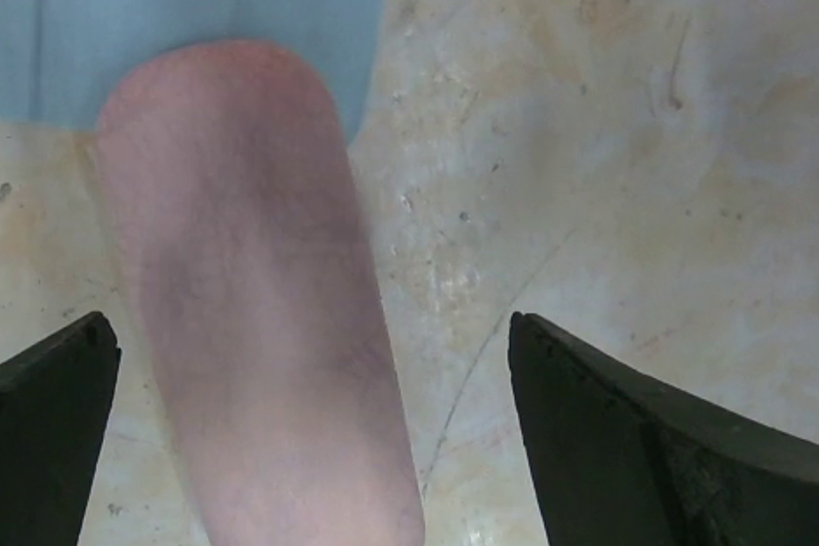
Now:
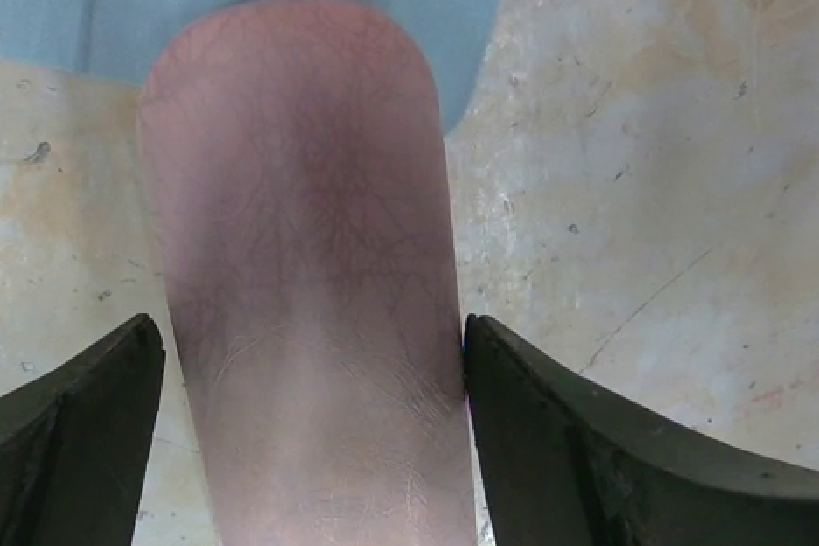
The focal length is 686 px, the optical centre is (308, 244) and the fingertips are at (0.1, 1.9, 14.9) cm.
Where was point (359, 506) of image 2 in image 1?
[313, 461]
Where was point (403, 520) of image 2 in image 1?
[351, 469]
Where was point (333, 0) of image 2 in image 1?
[243, 42]
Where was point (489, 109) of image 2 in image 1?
[379, 123]
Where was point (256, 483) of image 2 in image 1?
[221, 453]
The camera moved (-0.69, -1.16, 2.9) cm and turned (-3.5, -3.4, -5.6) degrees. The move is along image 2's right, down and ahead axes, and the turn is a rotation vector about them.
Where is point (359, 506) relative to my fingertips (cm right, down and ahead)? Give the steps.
In image 1: (313, 461)
Lens distortion: small
Without the rotation = (313, 461) rotated by (3.5, 3.4, 5.6) degrees = (334, 417)
Shift in y = 417 - 506 = -89 px
Pixels from centre = 417 - 244 = 173 px
Depth = (focal length * move down - pixels from centre * move ahead) / shift = (686 * (-1.16) - 173 * 2.9) / (-89) = (-795.76 - 501.7) / (-89) = -1297.46 / (-89) = 14.6 cm
Right of the camera = (x - centre x) * depth / focal length = (359 - 308) * 14.6 / 686 = 1.1 cm
Down from the camera = (y - centre y) * depth / focal length = (506 - 244) * 14.6 / 686 = 5.6 cm
Offset = (right, down, depth) - fingertips = (1.1, 5.6, 14.6) - (0.1, 1.9, 14.9) = (1.0, 3.7, -0.3) cm
Between the fingers? no
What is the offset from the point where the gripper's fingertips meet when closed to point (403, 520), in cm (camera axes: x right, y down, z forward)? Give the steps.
In image 1: (351, 469)
Lens distortion: small
Without the rotation = (351, 469) rotated by (3.5, 3.4, 5.6) degrees = (371, 429)
Shift in y = 429 - 520 = -91 px
Pixels from centre = 429 - 244 = 185 px
Depth = (focal length * move down - pixels from centre * move ahead) / shift = (686 * (-1.16) - 185 * 2.9) / (-91) = (-795.76 - 536.5) / (-91) = -1332.26 / (-91) = 14.6 cm
Right of the camera = (x - centre x) * depth / focal length = (403 - 308) * 14.6 / 686 = 2.0 cm
Down from the camera = (y - centre y) * depth / focal length = (520 - 244) * 14.6 / 686 = 5.9 cm
Offset = (right, down, depth) - fingertips = (2.0, 5.9, 14.6) - (0.1, 1.9, 14.9) = (1.9, 4.0, -0.3) cm
Between the fingers? no
